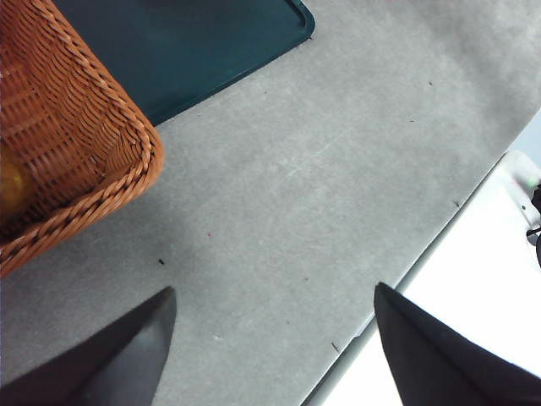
I'm trying to aim at the wicker basket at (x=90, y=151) — tell me the sideways and up/down shift. A rough figure will do.
Answer: 6 inches left and 0 inches up in the end effector's frame.
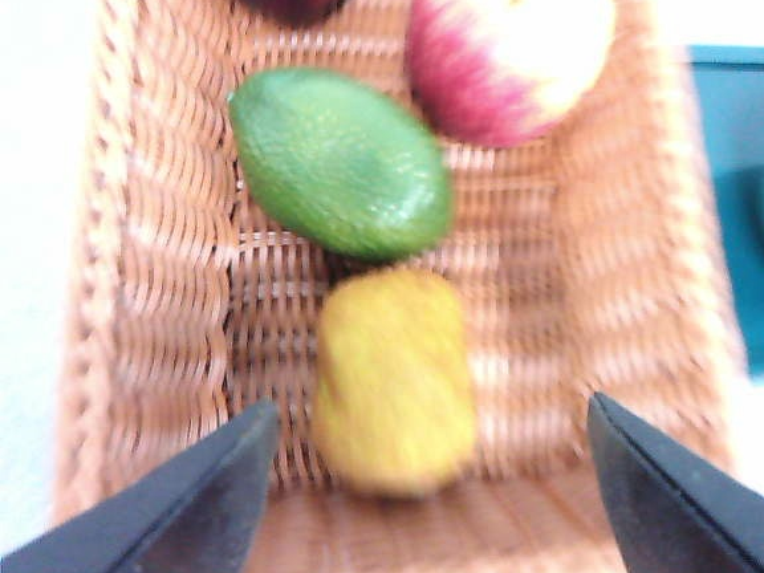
I'm trying to aim at the dark teal tray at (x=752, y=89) — tell me the sideways and up/down shift. A rough figure will do.
Answer: 6 inches right and 2 inches up in the end effector's frame.
